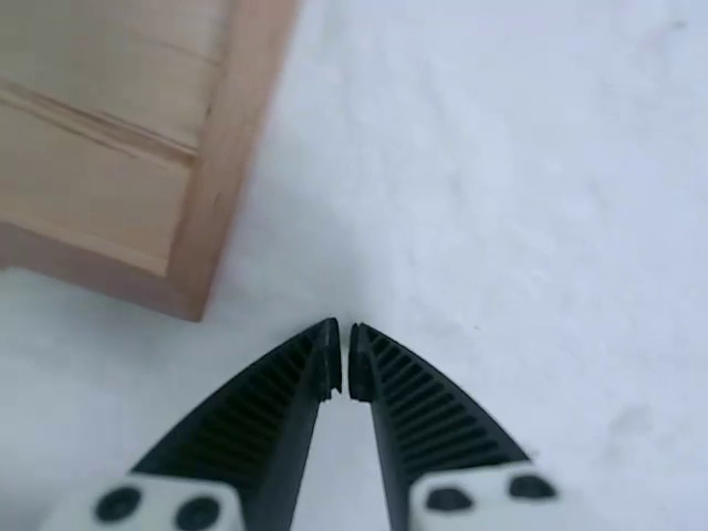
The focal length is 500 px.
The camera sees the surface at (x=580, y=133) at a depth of 107 millimeters.
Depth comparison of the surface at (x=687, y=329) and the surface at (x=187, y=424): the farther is the surface at (x=687, y=329).
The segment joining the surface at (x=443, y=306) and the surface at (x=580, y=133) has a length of 50 millimeters.
